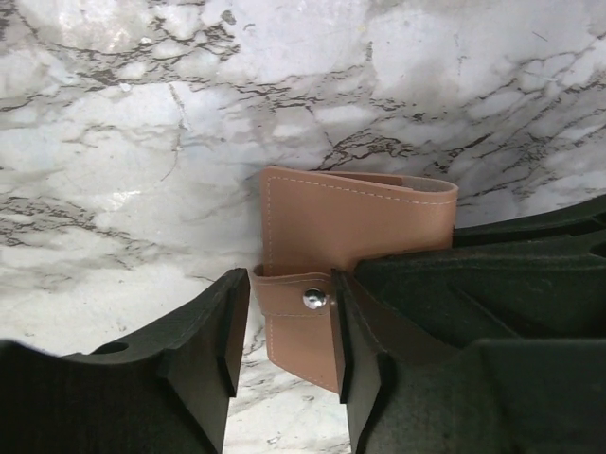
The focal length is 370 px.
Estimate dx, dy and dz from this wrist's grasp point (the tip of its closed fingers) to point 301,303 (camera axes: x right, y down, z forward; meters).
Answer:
(0.005, 0.012, 0.011)

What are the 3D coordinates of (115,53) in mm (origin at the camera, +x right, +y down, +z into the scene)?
(-65, -61, 125)

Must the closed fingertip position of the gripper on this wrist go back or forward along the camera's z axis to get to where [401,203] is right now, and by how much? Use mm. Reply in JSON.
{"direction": "back", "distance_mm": 21}

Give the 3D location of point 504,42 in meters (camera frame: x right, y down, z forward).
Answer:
(0.079, -0.075, 0.146)

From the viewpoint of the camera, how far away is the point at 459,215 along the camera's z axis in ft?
0.60

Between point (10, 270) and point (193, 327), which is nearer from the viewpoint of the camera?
point (193, 327)

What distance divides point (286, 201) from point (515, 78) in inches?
4.31

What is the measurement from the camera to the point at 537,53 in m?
0.15

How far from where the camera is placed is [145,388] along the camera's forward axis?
0.183 ft

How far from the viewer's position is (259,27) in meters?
0.13

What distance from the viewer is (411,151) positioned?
162mm

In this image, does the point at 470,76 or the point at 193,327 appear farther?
the point at 470,76

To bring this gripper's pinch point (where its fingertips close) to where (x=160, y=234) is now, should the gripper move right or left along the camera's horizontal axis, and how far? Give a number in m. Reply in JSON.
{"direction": "left", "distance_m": 0.056}

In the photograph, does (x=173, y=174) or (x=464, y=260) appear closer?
(x=464, y=260)

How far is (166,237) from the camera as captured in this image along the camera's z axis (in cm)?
16.2

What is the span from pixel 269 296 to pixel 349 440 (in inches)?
3.30

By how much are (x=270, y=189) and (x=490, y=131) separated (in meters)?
0.10

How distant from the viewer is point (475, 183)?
0.18 meters

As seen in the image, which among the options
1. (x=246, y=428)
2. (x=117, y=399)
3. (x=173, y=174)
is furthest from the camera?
(x=246, y=428)

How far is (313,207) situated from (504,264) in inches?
2.69

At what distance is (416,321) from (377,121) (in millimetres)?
81

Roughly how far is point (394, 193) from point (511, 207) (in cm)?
9.6

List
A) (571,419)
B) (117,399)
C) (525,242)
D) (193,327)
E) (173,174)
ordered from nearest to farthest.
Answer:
(571,419)
(117,399)
(193,327)
(525,242)
(173,174)

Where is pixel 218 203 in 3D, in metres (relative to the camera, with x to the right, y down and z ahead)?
(-0.037, -0.012, 0.158)

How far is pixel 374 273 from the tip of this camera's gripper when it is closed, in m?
0.03

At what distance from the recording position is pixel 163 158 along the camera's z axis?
145 mm

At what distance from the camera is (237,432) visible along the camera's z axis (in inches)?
9.33
